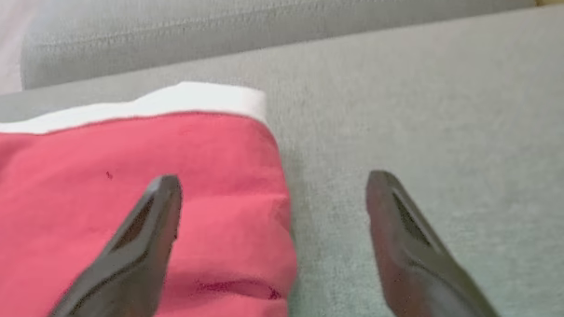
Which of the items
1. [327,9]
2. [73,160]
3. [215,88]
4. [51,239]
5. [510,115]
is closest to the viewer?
[51,239]

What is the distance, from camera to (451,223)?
0.583 ft

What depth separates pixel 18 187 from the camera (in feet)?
0.559

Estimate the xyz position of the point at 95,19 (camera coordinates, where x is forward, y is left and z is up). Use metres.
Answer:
(0.466, 0.193, 0.144)

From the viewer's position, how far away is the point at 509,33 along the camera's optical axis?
11.44 inches

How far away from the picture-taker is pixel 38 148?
186 mm

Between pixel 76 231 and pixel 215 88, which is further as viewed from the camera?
pixel 215 88

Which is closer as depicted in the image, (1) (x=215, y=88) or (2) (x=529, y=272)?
(2) (x=529, y=272)

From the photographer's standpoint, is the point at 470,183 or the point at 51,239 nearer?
the point at 51,239

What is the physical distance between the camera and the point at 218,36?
0.451m

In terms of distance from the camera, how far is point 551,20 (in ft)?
0.988

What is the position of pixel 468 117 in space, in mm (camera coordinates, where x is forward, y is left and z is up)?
(223, -89, 19)

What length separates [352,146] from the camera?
216mm

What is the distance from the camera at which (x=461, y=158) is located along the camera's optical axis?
0.202 metres

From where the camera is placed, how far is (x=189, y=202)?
16.4 cm

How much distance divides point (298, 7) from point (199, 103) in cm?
28.3

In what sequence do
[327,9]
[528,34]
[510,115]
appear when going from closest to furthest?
[510,115] < [528,34] < [327,9]

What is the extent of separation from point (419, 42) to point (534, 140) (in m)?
0.110

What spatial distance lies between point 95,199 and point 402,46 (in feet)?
0.680

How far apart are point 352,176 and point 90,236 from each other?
108 mm

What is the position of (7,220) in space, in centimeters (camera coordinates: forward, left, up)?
(16.0, 9.8, -2.2)

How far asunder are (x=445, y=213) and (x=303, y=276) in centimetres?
6.1

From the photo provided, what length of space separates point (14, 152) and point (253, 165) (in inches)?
3.97
